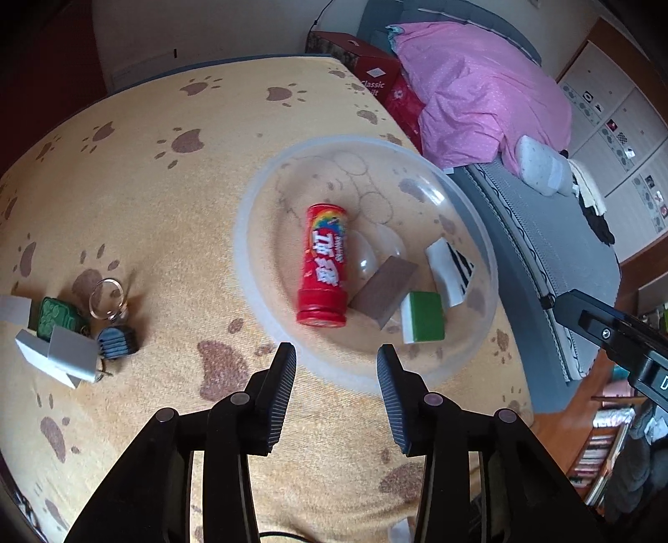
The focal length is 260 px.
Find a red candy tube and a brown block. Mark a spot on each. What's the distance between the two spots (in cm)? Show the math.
Red candy tube: at (323, 267), depth: about 17.2 cm
Brown block: at (382, 290), depth: about 18.8 cm
Gap in the image plane: about 4.5 cm
Depth gap = 18.8 - 17.2 = 1.6 cm
Distance = sqrt(gap in the image plane^2 + depth gap^2) = sqrt(4.5^2 + 1.6^2) = 4.8 cm
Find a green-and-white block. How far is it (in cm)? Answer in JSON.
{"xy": [422, 317], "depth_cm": 18.7}
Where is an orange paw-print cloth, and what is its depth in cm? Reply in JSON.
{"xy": [166, 200], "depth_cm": 19.0}
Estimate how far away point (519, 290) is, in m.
0.857
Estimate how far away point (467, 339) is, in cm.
21.4
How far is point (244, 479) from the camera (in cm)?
4.7
